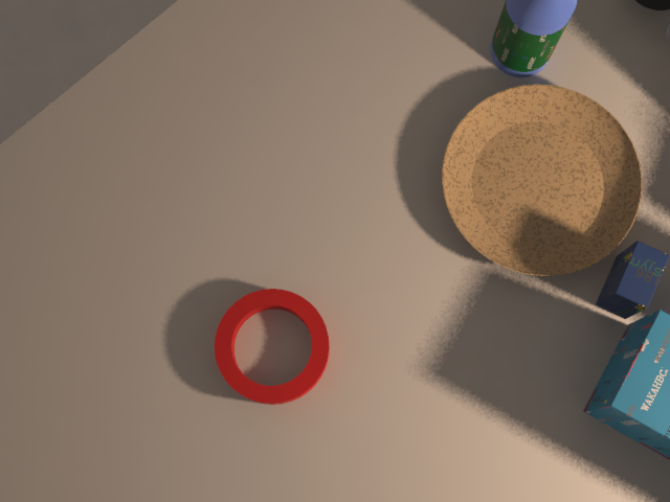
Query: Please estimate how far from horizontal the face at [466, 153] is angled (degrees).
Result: 29
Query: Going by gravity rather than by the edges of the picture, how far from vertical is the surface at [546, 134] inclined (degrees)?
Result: 90
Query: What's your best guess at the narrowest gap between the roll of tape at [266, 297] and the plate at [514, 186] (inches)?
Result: 6.1
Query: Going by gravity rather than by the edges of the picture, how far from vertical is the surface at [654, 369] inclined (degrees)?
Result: 90
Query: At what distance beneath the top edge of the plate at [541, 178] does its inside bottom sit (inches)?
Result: 0.8
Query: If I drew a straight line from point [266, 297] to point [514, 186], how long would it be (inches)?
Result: 10.6
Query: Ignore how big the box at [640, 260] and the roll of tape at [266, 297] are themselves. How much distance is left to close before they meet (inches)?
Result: 10.3
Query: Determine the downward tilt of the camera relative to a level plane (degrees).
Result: 78
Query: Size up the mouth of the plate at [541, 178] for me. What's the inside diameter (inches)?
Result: 7.6
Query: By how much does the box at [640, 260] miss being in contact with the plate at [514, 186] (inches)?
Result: 0.3
